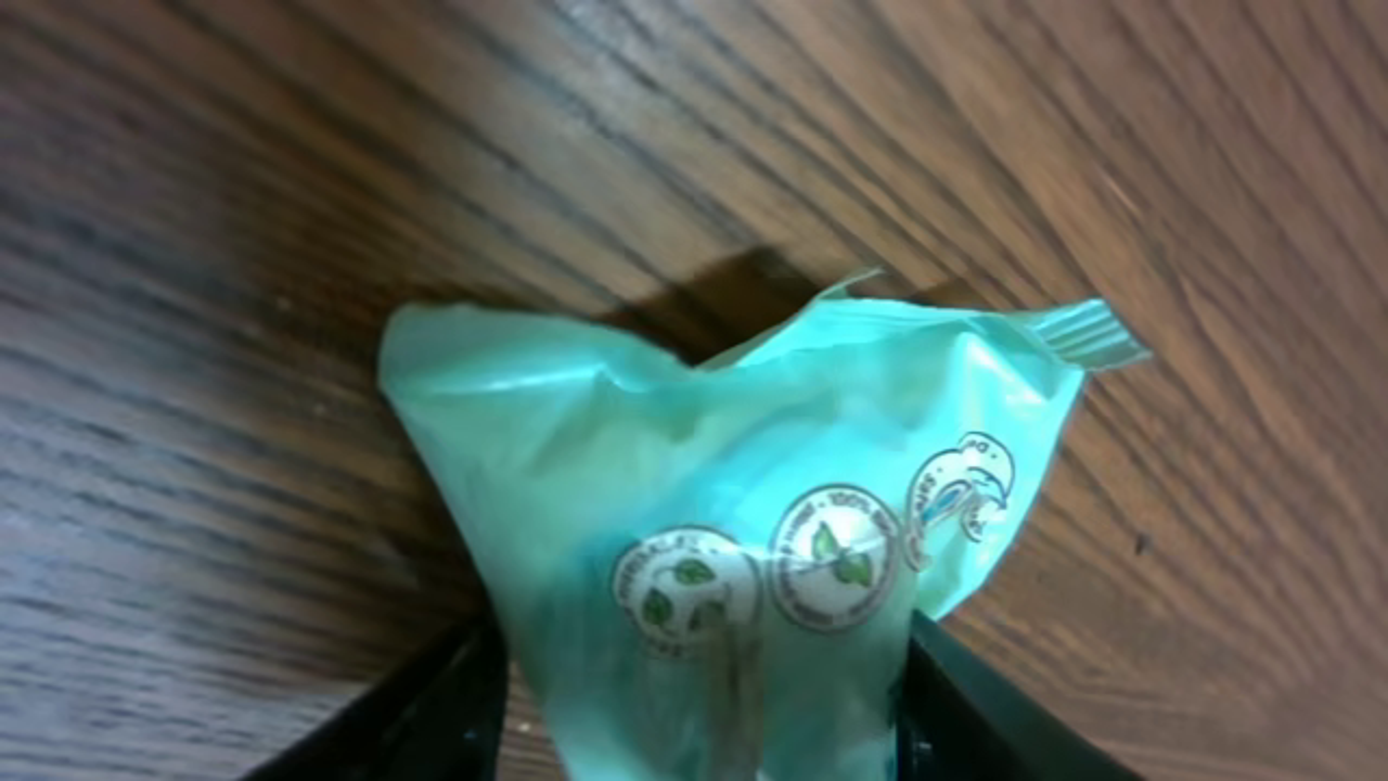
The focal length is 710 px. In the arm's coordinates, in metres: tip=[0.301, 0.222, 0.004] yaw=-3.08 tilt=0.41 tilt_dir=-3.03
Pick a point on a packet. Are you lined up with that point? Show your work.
Packet: pixel (721, 513)
Spot straight below the gripper: (686, 646)
Gap right in the image ≈ 0.000 m
Gap up in the image ≈ 0.028 m
Image right, in the arm's axes = (cos(yaw), sin(yaw)) = (cos(-3.08), sin(-3.08)) = (-0.998, -0.062)
Image up, in the arm's axes = (-sin(yaw), cos(yaw)) = (0.062, -0.998)
Move = gap right × image right + gap up × image up = 0.000 × (-0.998, -0.062) + 0.028 × (0.062, -0.998) = (0.002, -0.028) m
New position = tip + move = (0.301, 0.222) + (0.002, -0.028) = (0.303, 0.194) m
Length of the move = √(0.002² + (-0.028)²) = 0.028 m
Lined up (within 0.02 m)? 0.028 ≥ 0.02, so no
